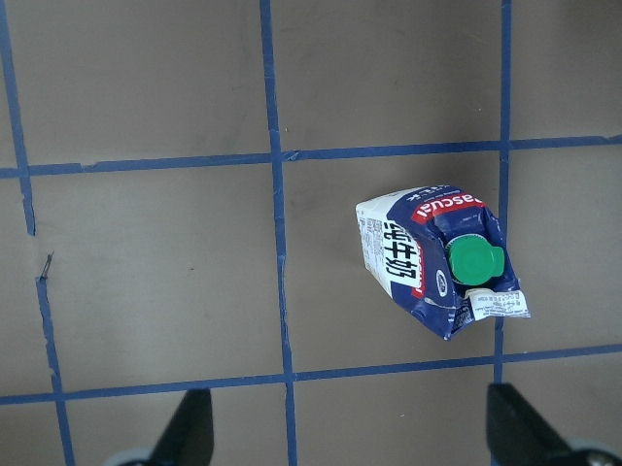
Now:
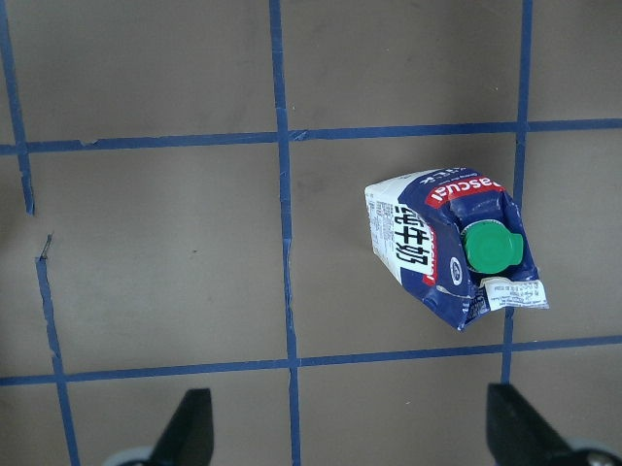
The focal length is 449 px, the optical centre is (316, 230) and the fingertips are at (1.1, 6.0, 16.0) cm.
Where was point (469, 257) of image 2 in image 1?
[454, 270]
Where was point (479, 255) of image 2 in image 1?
[463, 268]
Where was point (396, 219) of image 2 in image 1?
[385, 235]
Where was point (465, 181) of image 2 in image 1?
[448, 197]
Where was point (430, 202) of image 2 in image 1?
[415, 218]
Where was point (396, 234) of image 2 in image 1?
[385, 249]
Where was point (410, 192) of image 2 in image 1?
[398, 209]
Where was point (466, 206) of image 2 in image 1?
[450, 221]
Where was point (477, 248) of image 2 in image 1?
[461, 261]
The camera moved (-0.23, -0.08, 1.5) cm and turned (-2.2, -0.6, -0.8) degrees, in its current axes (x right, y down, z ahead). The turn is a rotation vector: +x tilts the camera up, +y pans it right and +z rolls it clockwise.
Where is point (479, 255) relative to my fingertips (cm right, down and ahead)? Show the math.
In image 1: (463, 268)
Lens distortion: small
Without the rotation = (463, 268) rotated by (2.2, 0.6, 0.8) degrees = (467, 253)
Parallax in x = 467 − 479 = -12 px
Pixels from centre = 467 − 316 = 151 px
Depth = (focal length × move right − pixels from centre × move ahead) ÷ parallax = (449 × (-0.23) − 151 × 1.5) ÷ (-12) = (-103.27 − 226.5) ÷ (-12) = -329.77 ÷ (-12) = 27.5 cm
Right of the camera = (x − centre x) × depth ÷ focal length = (479 − 316) × 27.5 ÷ 449 = 10.0 cm
Down from the camera = (y − centre y) × depth ÷ focal length = (255 − 230) × 27.5 ÷ 449 = 1.5 cm
From the fingertips = (right, down, depth) − fingertips = (10.0, 1.5, 27.5) − (1.1, 6.0, 16.0) = (8.9, -4.5, 11.5) cm
If I closed now, would that point be between the fingertips? no
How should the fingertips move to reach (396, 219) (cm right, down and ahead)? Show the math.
In image 1: (385, 235)
Lens distortion: small
Without the rotation = (385, 235) rotated by (2.2, 0.6, 0.8) degrees = (390, 219)
Parallax in x = 390 − 396 = -6 px, too small to triangulate
Depth ≈ 35.3 cm
Right of the camera = (x − centre x) × depth ÷ focal length = (396 − 316) × 35.3 ÷ 449 = 6.3 cm
Down from the camera = (y − centre y) × depth ÷ focal length = (219 − 230) × 35.3 ÷ 449 = -0.9 cm
From the fingertips = (right, down, depth) − fingertips = (6.3, -0.9, 35.3) − (1.1, 6.0, 16.0) = (5.2, -6.9, 19.3) cm
If I closed now, would that point be between the fingertips? no
